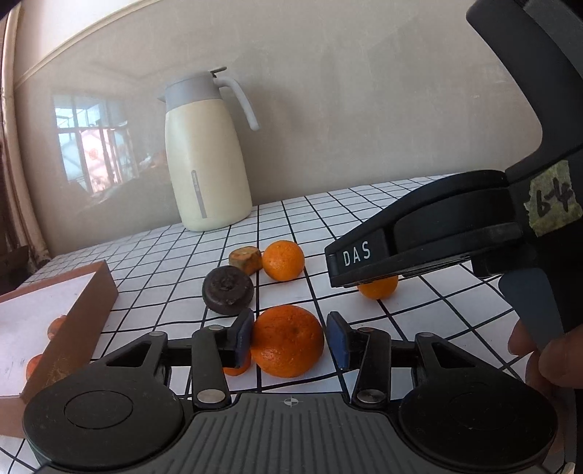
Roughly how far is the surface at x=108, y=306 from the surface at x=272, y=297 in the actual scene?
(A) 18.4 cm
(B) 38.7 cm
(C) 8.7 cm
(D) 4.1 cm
A
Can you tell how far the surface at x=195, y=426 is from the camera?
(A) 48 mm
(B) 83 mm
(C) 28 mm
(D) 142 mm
A
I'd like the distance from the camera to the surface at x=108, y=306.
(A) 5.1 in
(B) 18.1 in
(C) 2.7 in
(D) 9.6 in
D
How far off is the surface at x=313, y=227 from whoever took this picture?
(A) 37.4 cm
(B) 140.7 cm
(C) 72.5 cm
A
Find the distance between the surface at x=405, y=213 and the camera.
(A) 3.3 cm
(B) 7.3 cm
B
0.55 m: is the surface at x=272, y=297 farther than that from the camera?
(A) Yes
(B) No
B
